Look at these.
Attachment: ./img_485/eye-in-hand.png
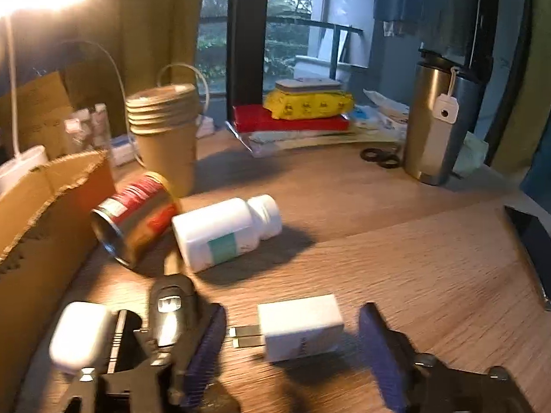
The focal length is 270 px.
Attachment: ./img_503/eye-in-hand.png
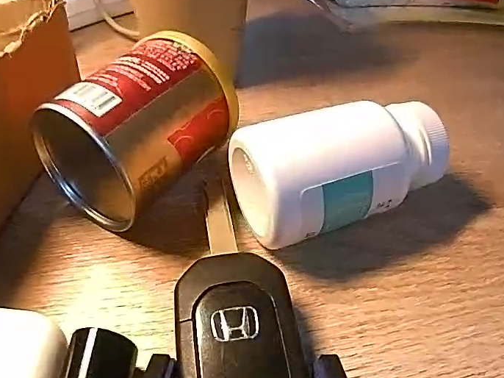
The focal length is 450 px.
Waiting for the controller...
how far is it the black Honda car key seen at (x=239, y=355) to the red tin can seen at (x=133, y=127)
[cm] 7.8 cm.
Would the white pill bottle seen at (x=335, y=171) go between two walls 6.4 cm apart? Yes.
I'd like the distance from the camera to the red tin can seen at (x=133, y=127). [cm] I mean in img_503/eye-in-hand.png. 13.8 cm.
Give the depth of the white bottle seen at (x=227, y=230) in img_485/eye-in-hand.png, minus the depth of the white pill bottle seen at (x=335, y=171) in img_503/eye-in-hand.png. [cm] 4.0 cm.
